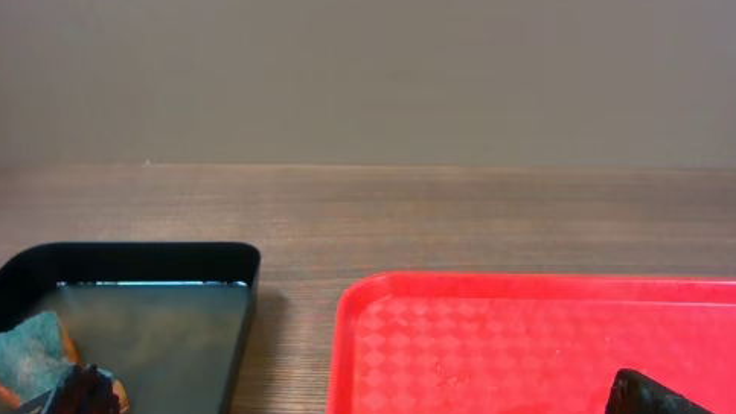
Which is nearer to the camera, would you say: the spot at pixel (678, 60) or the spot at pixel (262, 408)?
The spot at pixel (262, 408)

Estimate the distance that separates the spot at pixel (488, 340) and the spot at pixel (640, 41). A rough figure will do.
~0.40 metres

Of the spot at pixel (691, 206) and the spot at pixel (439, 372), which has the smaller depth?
The spot at pixel (439, 372)

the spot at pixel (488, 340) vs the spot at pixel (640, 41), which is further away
The spot at pixel (640, 41)

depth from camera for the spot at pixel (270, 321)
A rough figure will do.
~0.37 metres

